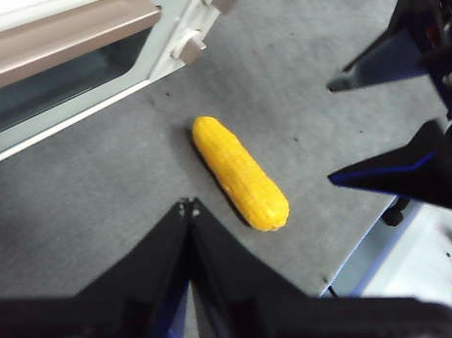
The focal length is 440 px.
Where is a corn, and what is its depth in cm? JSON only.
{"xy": [240, 173], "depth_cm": 42.7}
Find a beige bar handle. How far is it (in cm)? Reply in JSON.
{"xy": [35, 47], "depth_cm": 21.3}
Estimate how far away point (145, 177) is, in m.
0.426
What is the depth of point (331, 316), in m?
0.053
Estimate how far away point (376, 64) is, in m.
0.314
